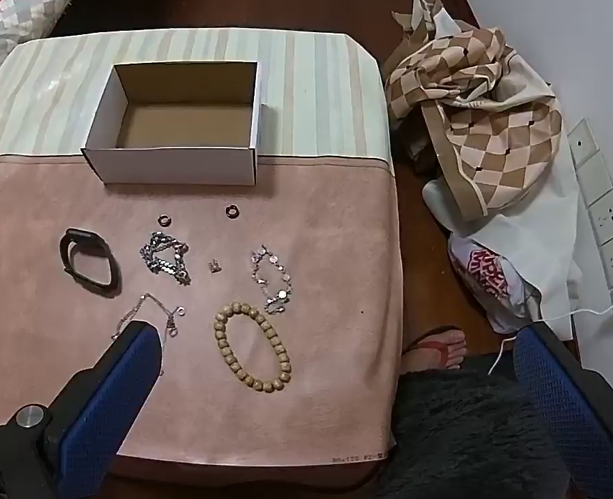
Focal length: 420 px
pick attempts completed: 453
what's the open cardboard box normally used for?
It's used for storing or packing things.

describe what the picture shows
Several bracelets, a black wristband and small rings or earrings are laid out on a covered table in front of an open empty box, with a bag and cloth off to the right and blue gripper jaws at the bottom.

In the actual world, the tiny earring @ 213,264 is how far from the empty white cardboard box @ 177,133?
About 0.168 m apart.

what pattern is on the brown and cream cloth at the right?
It has a checkered pattern of brown and cream diamonds.

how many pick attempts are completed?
453 pick attempts

I want to know how far the spot at pixel 201,75 is from the spot at pixel 97,169.
Best guess: 0.157 m.

